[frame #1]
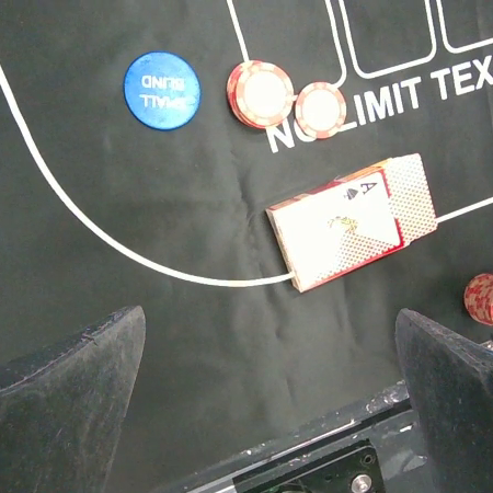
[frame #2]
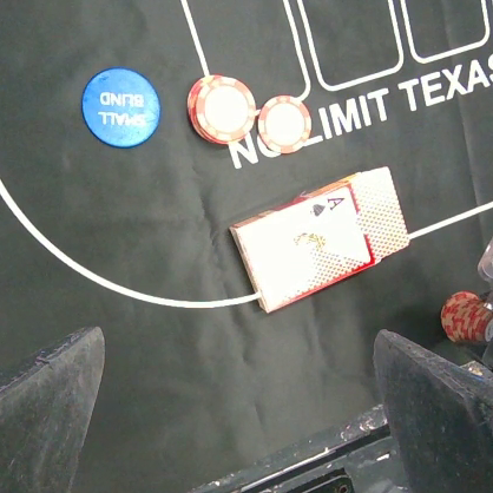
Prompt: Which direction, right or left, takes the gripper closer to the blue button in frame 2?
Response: left

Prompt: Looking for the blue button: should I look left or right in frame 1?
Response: left

